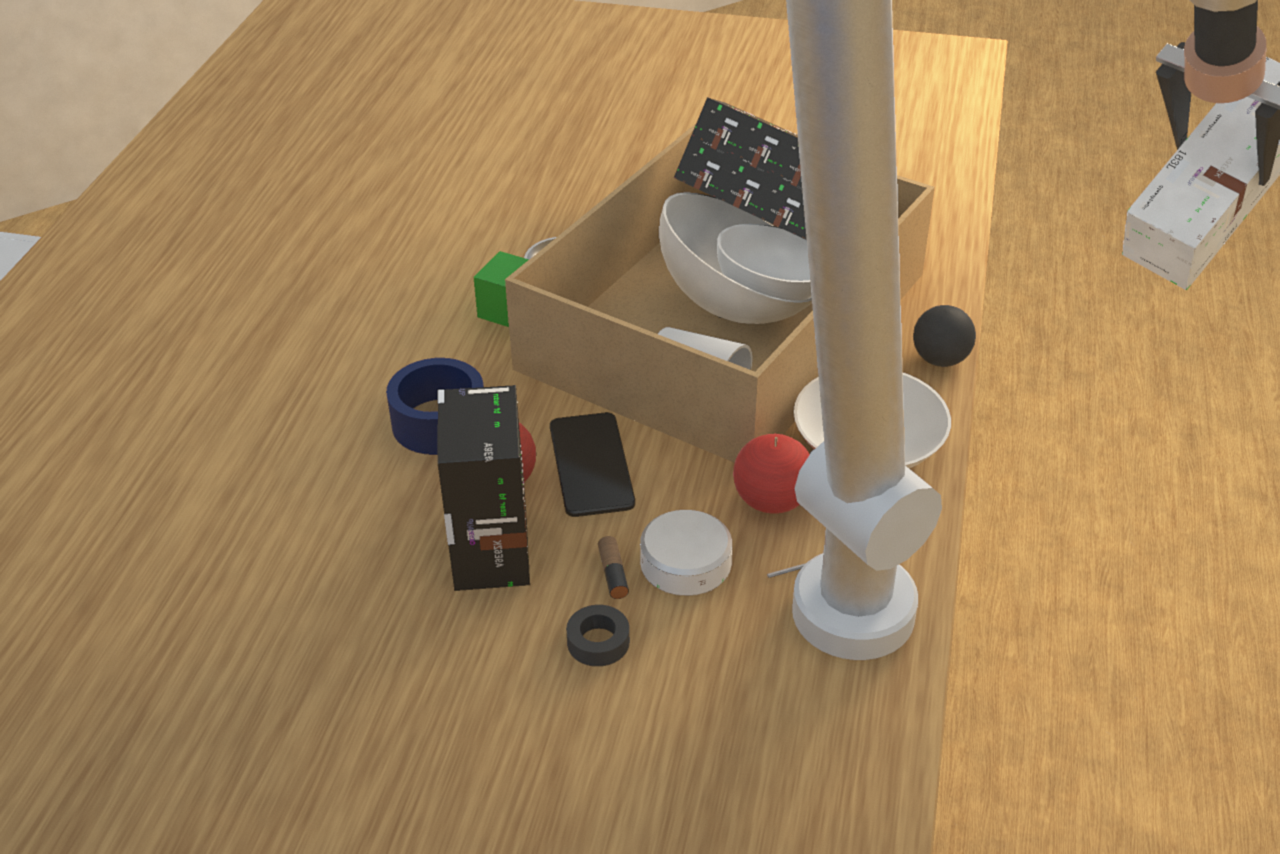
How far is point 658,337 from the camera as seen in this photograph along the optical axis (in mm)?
1476

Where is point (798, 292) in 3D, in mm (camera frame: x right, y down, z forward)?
(167, -142, 1580)

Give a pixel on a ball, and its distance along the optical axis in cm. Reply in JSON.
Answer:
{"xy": [944, 335], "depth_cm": 158.2}

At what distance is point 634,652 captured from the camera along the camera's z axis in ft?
4.358

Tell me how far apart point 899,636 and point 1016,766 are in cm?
110.5

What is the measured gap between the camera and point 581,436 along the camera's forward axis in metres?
1.535

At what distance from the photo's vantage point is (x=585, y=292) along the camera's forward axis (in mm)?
1695

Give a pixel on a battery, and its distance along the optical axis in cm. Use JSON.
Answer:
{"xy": [613, 567], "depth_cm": 138.2}

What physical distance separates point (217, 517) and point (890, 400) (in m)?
0.691

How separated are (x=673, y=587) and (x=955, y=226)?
704 mm

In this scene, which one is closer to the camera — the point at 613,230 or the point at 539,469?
the point at 539,469

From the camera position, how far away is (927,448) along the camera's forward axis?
150.0cm

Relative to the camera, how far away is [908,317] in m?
1.696

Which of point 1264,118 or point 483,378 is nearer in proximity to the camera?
point 1264,118

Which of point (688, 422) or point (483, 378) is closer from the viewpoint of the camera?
point (688, 422)

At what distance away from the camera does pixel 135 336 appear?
5.518ft

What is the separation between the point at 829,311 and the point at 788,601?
0.383 meters

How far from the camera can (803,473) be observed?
1259 mm

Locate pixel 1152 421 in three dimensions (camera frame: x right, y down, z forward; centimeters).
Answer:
(99.4, -1.1, 290.9)
